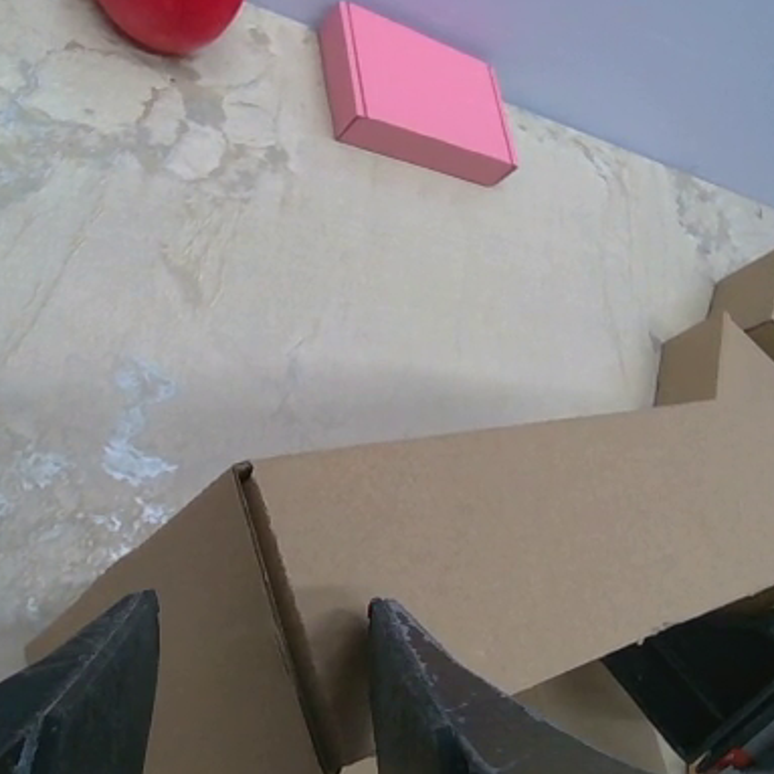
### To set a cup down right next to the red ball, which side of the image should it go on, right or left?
Left.

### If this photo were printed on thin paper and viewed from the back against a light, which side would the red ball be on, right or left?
Right.

